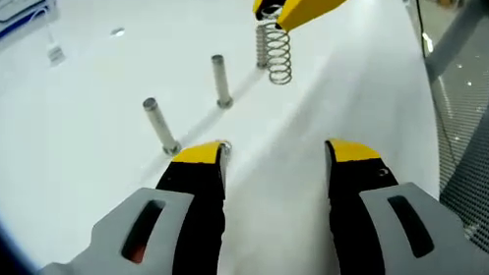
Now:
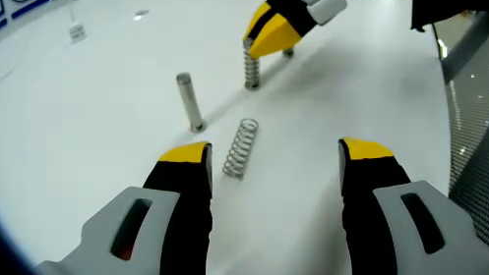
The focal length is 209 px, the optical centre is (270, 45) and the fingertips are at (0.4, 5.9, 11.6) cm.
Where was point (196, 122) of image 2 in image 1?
[169, 145]
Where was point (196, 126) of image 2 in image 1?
[170, 149]
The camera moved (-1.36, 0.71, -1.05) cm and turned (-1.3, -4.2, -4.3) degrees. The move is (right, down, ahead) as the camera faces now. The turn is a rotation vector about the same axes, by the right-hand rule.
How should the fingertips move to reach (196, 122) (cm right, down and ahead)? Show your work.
Match in image 1: (169, 145)
Lens distortion: too large to triangulate
Depth by eye ≈ 16.3 cm
Right of the camera ≈ -6.4 cm
Down from the camera ≈ 6.6 cm
Offset = (right, down, depth) − fingertips = (-6.4, 6.6, 16.3) − (0.4, 5.9, 11.6) = (-6.8, 0.7, 4.7) cm
Between the fingers? no
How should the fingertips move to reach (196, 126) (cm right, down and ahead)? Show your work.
Match in image 1: (170, 149)
Lens distortion: too large to triangulate
Depth by eye ≈ 16.4 cm
Right of the camera ≈ -6.5 cm
Down from the camera ≈ 7.0 cm
Offset = (right, down, depth) − fingertips = (-6.5, 7.0, 16.4) − (0.4, 5.9, 11.6) = (-6.9, 1.1, 4.8) cm
Between the fingers? no
